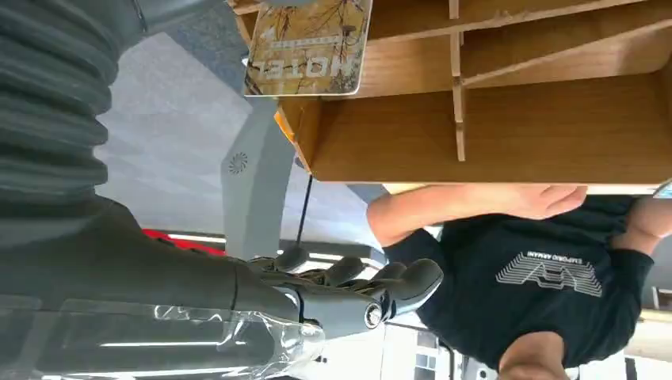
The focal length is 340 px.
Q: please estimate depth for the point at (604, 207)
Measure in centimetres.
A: Somewhere near 71.3 centimetres.
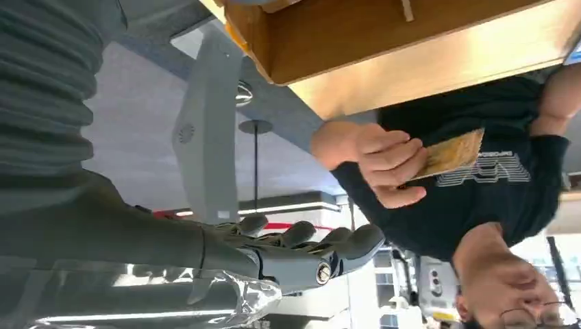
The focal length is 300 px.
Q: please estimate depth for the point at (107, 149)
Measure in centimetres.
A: Somewhere near 287.8 centimetres.
